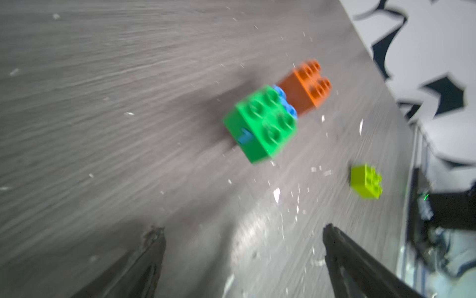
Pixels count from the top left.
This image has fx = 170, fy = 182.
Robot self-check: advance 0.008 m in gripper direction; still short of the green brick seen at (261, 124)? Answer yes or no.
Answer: yes
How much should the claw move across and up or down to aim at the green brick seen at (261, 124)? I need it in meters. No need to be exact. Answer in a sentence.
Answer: Correction is 0.01 m to the right and 0.06 m up.
